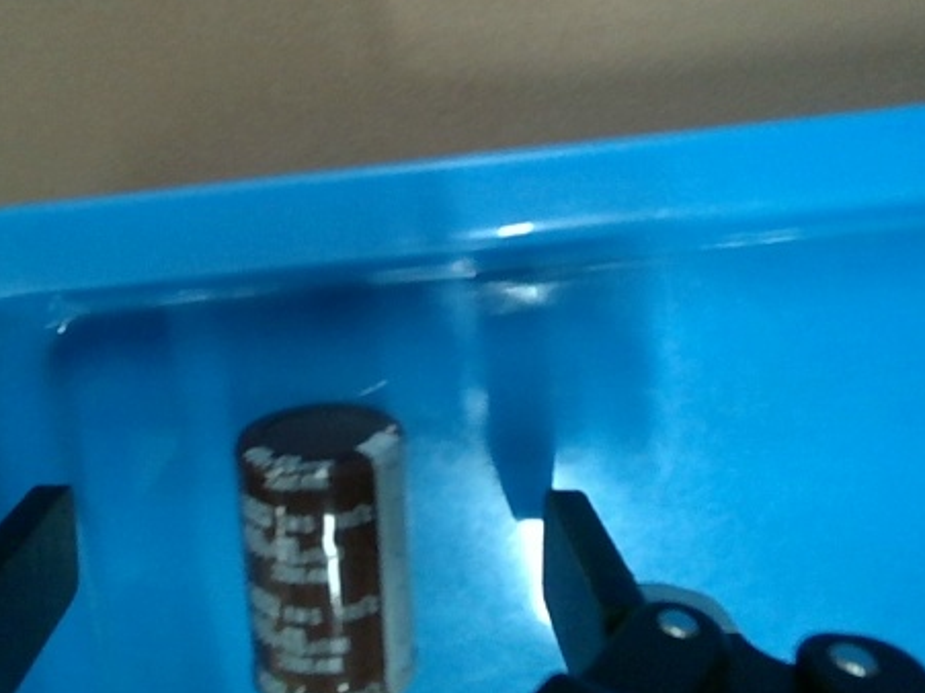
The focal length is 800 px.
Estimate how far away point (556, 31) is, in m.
0.14
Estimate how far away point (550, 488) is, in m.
0.15
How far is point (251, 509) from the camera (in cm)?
13.2
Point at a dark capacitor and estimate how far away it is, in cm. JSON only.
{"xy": [323, 556], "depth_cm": 12.8}
